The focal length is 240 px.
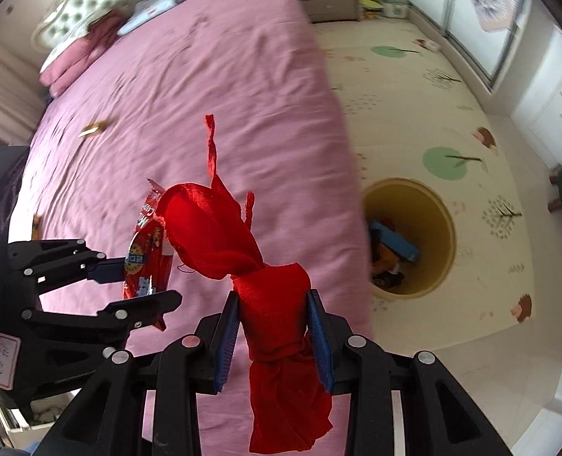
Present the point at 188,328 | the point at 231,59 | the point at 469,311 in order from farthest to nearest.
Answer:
the point at 469,311 → the point at 231,59 → the point at 188,328

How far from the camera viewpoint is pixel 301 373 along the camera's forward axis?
0.099m

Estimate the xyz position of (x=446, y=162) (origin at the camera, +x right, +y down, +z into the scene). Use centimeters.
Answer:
(66.4, -27.0, 75.8)

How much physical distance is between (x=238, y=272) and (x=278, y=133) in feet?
0.896

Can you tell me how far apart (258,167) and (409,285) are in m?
0.554

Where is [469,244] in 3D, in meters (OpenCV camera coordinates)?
(0.688, 0.051, 0.666)

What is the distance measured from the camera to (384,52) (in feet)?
3.182

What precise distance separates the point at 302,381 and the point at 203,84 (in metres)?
0.504

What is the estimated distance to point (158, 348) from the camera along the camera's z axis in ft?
0.883

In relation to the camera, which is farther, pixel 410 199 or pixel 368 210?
pixel 368 210

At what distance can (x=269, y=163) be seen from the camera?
316 mm

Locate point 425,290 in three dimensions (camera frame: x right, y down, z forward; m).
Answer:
(0.322, 0.133, 0.443)

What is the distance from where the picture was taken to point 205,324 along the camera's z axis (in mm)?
86

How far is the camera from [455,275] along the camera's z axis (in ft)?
2.150

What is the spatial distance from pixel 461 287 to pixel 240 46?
973mm

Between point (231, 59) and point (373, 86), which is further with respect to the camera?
point (373, 86)

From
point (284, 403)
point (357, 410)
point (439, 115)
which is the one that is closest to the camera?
point (357, 410)

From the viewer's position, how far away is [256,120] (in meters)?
0.342

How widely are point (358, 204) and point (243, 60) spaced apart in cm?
37.2

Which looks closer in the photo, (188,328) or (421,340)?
(188,328)

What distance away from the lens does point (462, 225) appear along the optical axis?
2.261 feet

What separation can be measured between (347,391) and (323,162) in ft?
0.932

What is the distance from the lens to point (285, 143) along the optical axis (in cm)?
32.1
